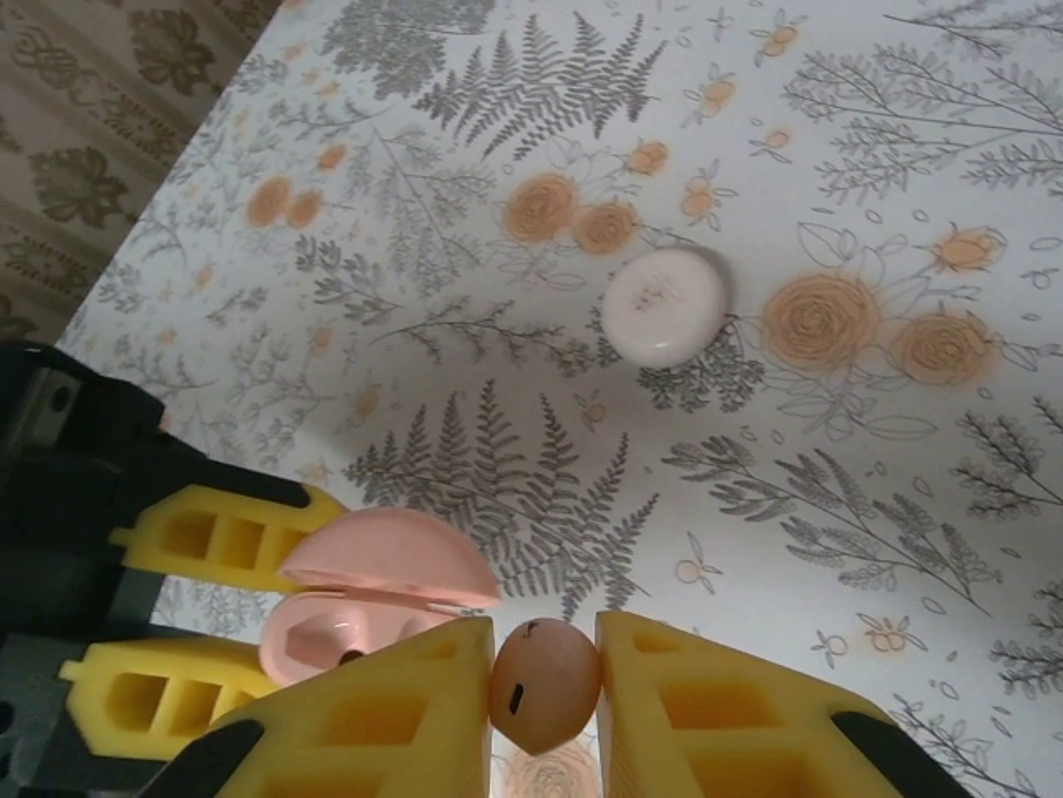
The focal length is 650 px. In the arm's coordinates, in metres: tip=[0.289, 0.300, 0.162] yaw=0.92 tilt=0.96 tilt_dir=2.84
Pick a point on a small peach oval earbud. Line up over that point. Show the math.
Small peach oval earbud: pixel (548, 665)
Going straight down, the gripper lands at: (544, 645)
Gap right in the picture: about 0.007 m
Gap up in the picture: about -0.004 m
Picture right, in the arm's axes = (cos(yaw), sin(yaw)) = (cos(0.92), sin(0.92)) = (0.606, 0.796)
Picture up, in the arm's axes = (-sin(yaw), cos(yaw)) = (-0.796, 0.606)
Move = gap right * picture right + gap up * picture up = 0.007 * (0.606, 0.796) + (-0.004) * (-0.796, 0.606) = (0.007, 0.003) m
Goal = tip + move = (0.289, 0.300) + (0.007, 0.003) = (0.296, 0.303) m
Length of the move = sqrt(0.007^2 + 0.003^2) = 0.008 m
Already lined up (within 0.02 m)? 0.008 < 0.02, so yes
